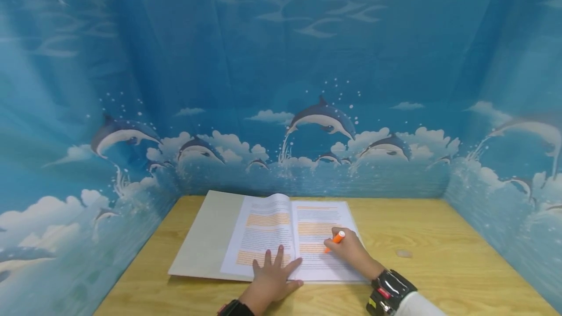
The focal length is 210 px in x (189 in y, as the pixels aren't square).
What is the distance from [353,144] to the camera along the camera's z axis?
62.2 cm

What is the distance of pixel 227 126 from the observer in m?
0.609

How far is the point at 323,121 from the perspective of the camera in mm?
578

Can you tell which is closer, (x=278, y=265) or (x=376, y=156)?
(x=278, y=265)

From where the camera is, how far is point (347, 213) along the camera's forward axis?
0.705 m

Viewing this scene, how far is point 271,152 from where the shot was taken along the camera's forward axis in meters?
0.654

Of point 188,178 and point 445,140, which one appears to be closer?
point 445,140

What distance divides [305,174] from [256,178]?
16.9 cm

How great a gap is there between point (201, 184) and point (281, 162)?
12.46 inches

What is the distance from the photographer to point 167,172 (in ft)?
2.364

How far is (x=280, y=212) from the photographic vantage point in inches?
26.38

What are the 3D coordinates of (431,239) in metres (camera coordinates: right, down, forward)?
(0.439, 0.266, 0.612)

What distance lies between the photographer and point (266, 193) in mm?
781

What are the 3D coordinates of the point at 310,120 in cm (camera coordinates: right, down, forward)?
(8.0, -11.6, 57.6)

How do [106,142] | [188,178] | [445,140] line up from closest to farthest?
[106,142], [445,140], [188,178]

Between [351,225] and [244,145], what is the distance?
0.438 metres

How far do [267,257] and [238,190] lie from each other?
0.981ft

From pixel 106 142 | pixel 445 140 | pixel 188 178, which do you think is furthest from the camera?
pixel 188 178

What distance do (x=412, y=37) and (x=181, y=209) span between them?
34.27 inches

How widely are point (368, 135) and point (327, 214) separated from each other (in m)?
0.315

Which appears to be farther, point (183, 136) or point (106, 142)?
point (183, 136)

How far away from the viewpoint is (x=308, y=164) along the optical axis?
0.682 m

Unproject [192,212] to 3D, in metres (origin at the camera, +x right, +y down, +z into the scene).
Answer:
(-0.325, 0.219, 0.759)
